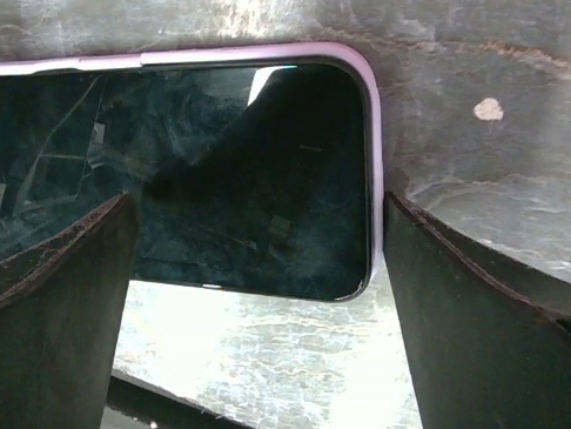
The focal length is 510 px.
What's the approach-axis offset to the phone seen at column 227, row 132 from the fingertips (cm)? Ignoring sideways offset, the phone is ahead of the fingertips along the gripper's pointing direction by 1.7 cm.
Is the gripper pointing at the phone tightly enough, meaning within 4 cm? Write 1 for yes and 0 for no. 1
